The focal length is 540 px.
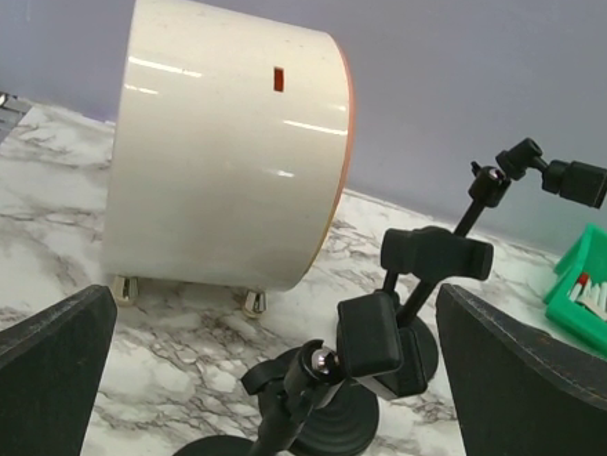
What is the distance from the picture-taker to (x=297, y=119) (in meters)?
0.393

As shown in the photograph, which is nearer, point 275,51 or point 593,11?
point 275,51

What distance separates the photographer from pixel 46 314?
11.9 cm

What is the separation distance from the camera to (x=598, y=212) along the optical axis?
0.801 metres

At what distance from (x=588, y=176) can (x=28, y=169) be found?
1.788ft

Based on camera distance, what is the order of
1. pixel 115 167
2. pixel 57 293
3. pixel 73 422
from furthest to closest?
pixel 57 293 → pixel 115 167 → pixel 73 422

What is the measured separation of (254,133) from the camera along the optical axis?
1.257ft

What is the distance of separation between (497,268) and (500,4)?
0.345 metres

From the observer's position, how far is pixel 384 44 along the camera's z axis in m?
0.651

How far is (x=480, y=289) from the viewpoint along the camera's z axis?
0.706 m

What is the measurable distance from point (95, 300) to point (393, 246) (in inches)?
8.84

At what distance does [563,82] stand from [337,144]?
423 millimetres

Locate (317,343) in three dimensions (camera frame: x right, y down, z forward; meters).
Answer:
(0.007, 0.058, 0.274)

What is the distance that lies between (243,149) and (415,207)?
471 mm

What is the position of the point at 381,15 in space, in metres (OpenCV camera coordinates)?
(0.091, -0.247, 0.629)

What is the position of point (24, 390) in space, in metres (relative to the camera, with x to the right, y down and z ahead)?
(-0.052, 0.030, 0.100)

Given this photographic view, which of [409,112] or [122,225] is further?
[409,112]

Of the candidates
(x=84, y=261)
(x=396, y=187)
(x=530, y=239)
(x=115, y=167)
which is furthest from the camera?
(x=530, y=239)

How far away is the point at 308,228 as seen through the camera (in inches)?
16.64

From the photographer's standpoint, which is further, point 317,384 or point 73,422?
point 317,384

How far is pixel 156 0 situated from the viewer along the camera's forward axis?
0.411 m

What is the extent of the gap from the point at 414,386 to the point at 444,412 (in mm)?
281

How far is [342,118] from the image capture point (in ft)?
1.332
